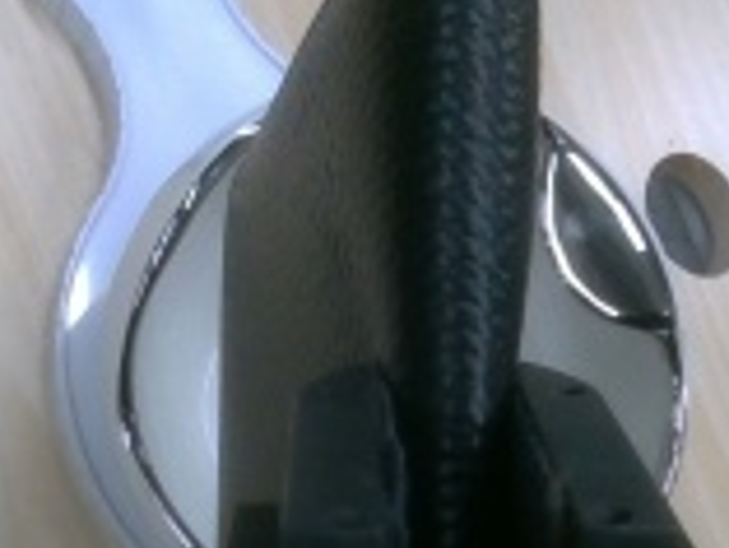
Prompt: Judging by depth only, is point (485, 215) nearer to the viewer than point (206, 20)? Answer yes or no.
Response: Yes.

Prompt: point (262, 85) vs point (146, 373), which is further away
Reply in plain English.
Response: Point (262, 85) is farther.

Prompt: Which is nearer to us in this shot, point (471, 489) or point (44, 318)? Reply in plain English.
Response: Point (471, 489) is the nearer one.

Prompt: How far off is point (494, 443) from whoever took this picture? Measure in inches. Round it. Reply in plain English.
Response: Approximately 4 inches.

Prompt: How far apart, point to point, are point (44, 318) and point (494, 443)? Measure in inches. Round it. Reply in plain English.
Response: Just about 8 inches.

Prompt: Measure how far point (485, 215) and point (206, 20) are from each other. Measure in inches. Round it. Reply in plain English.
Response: 9 inches

